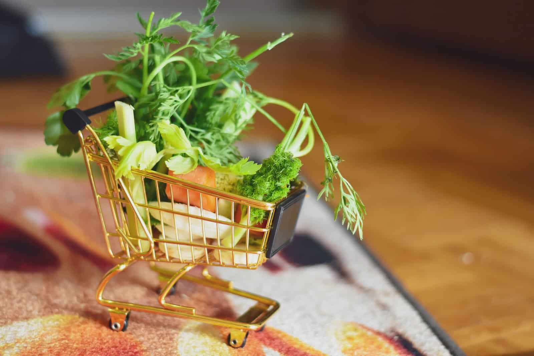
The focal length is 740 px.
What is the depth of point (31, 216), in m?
0.591
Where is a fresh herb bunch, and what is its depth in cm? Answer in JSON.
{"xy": [270, 180], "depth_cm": 39.4}
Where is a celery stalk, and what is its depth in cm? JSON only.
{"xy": [137, 180], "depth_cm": 41.0}
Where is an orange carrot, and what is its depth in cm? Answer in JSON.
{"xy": [194, 196], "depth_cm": 40.9}
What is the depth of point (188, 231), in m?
0.414
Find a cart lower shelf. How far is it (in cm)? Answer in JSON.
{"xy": [189, 312], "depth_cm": 43.9}
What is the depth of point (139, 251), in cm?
43.1
